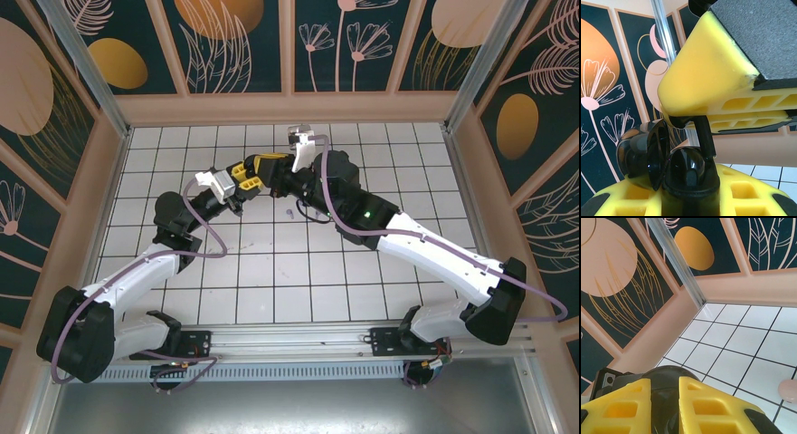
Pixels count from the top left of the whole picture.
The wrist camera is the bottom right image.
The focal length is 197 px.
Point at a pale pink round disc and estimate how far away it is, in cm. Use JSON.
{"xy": [792, 390], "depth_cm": 40.4}
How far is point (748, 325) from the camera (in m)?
0.619
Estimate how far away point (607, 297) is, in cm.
65.6
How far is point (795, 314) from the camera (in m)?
0.553
